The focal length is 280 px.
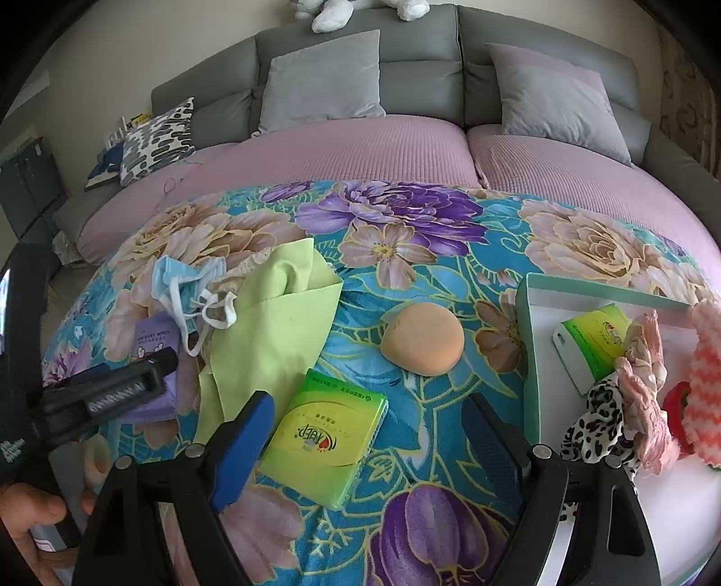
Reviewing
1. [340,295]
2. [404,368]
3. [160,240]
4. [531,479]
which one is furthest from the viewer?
[160,240]

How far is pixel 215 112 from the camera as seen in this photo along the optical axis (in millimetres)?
774

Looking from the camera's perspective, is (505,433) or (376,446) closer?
(505,433)

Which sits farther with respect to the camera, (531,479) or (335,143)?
(335,143)

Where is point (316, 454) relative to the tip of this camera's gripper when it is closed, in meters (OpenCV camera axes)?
(-0.024, 0.027, -0.012)

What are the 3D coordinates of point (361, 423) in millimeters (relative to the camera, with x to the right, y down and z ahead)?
(-2, 50, 126)

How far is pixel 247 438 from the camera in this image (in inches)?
3.35

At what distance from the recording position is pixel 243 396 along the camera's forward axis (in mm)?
148

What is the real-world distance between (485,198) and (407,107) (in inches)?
24.32

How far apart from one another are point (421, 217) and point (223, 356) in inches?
8.50

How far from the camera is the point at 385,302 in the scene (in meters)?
0.195

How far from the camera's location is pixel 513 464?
0.066 metres

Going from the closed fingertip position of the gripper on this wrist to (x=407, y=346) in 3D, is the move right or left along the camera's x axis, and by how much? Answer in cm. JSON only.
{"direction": "right", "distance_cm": 2.3}

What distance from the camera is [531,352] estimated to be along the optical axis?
0.130 metres

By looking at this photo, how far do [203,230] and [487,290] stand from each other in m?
0.327

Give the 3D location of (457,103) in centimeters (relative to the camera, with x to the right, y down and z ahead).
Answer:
(28.3, -66.4, 62.9)

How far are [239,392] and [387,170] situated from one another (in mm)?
351

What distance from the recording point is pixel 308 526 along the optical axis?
11.2 centimetres

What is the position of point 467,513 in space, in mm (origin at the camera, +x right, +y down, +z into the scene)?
(51, 98, 108)

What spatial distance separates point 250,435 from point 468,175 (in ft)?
1.473

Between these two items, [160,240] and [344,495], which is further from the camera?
[160,240]

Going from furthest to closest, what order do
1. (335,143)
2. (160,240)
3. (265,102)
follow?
(265,102) > (335,143) > (160,240)

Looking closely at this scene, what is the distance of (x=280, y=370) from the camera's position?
0.152 m

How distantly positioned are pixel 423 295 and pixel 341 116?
668mm

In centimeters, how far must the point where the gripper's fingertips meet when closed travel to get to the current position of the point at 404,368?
4.0

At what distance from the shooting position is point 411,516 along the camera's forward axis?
11.1cm

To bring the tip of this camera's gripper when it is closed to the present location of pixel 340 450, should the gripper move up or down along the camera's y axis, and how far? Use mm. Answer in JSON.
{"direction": "down", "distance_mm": 24}
